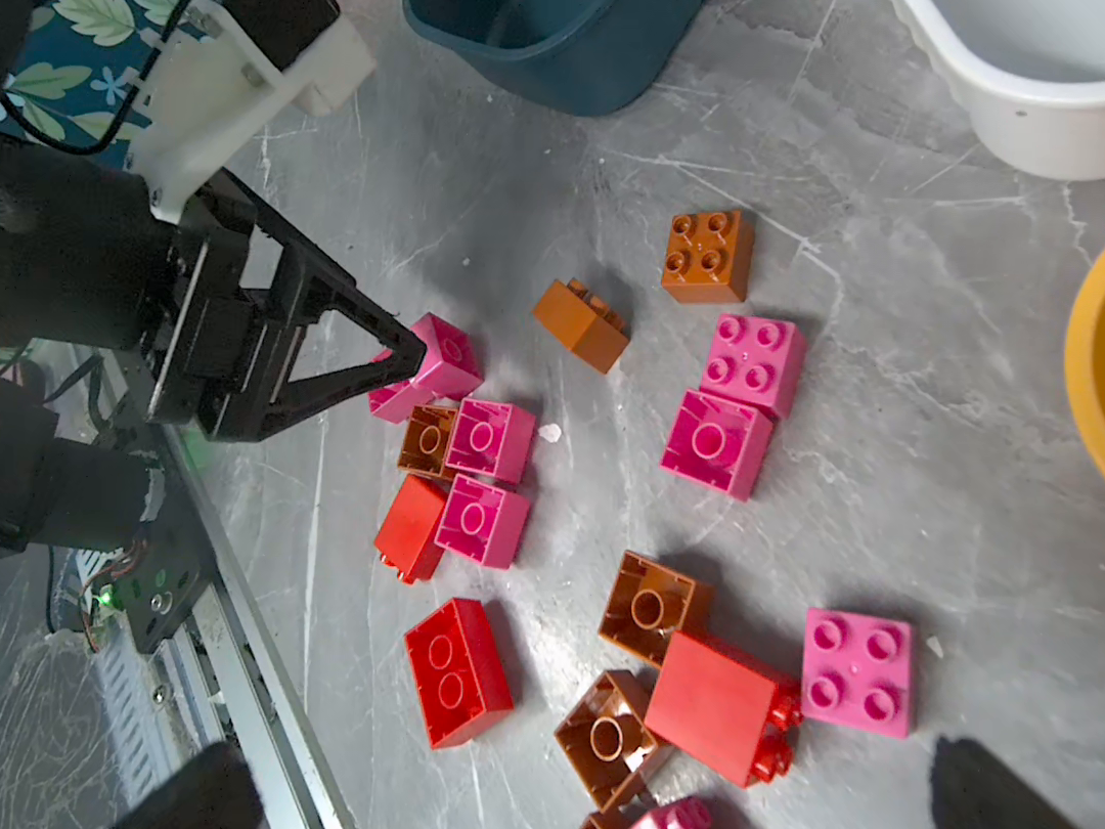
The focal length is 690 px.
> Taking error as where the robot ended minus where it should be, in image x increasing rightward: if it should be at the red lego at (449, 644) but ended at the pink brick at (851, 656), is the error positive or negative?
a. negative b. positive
b
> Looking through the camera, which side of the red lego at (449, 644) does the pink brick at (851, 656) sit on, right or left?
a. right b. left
a
